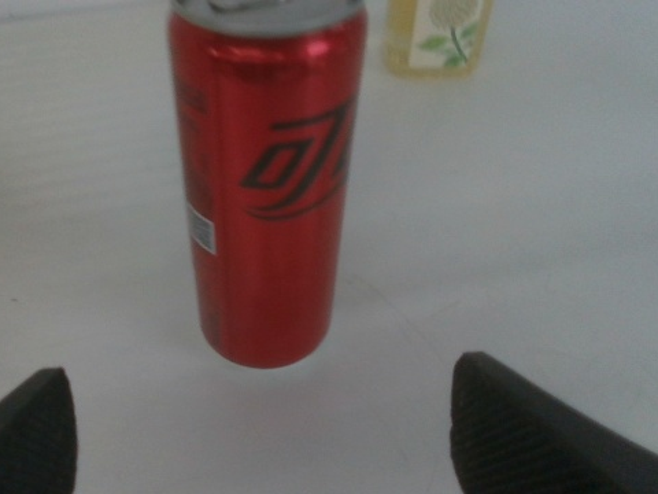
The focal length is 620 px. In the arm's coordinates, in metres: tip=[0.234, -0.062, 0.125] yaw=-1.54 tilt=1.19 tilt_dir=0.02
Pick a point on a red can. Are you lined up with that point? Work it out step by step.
Red can: at (267, 179)
Where the gripper would land if it went straight down: below the image
Gap right in the image ≈ 0.003 m
Gap up in the image ≈ 0.077 m
Image right, in the arm's axes = (cos(yaw), sin(yaw)) = (cos(-1.54), sin(-1.54)) = (0.031, -1.000)
Image up, in the arm's axes = (-sin(yaw), cos(yaw)) = (1.000, 0.031)
Move = gap right · image right + gap up · image up = 0.003 · (0.031, -1.000) + 0.077 · (1.000, 0.031) = (0.077, -0.001) m
Target = tip + move = (0.234, -0.062) + (0.077, -0.001) = (0.311, -0.063) m
Length of the move = √(0.077² + (-0.001)²) = 0.077 m
Lined up (within 0.02 m)? 0.077 ≥ 0.02, so no
